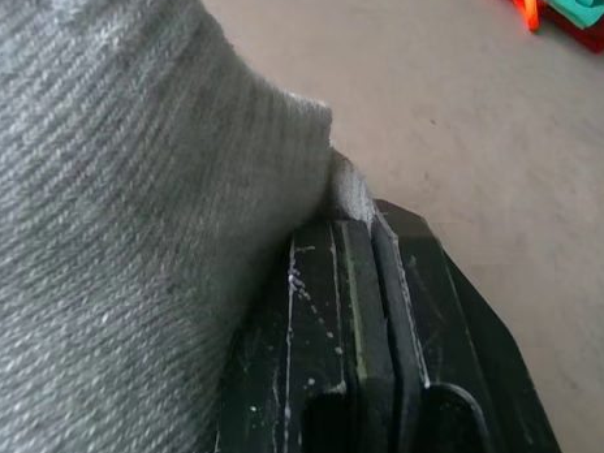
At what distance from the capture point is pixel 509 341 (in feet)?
0.205

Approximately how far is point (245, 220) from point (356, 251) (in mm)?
16

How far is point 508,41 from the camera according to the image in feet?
0.856

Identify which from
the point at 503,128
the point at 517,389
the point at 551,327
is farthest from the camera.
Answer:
the point at 503,128

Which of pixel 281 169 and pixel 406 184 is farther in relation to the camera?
pixel 406 184

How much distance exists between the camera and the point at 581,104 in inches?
9.64

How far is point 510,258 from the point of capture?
0.155 meters

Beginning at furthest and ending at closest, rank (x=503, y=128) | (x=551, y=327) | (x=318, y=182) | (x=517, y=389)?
(x=503, y=128)
(x=551, y=327)
(x=318, y=182)
(x=517, y=389)

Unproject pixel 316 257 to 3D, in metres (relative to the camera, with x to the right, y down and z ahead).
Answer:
(0.002, 0.004, 0.070)

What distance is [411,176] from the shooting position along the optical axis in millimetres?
163

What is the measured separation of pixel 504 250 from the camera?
0.156 metres

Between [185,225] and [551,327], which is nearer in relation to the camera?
[185,225]

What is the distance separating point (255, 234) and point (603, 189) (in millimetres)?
181

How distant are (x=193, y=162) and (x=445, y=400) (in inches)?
1.56

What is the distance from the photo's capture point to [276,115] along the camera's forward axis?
0.072 metres

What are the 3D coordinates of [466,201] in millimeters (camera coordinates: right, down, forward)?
(53, -8, 165)

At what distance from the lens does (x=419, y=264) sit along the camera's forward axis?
6.7cm

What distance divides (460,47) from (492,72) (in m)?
0.019

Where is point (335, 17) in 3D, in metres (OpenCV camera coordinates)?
(0.014, -0.086, 0.207)

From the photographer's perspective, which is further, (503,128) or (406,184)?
(503,128)

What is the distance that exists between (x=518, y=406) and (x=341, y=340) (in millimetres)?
20

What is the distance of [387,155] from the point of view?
0.165 m
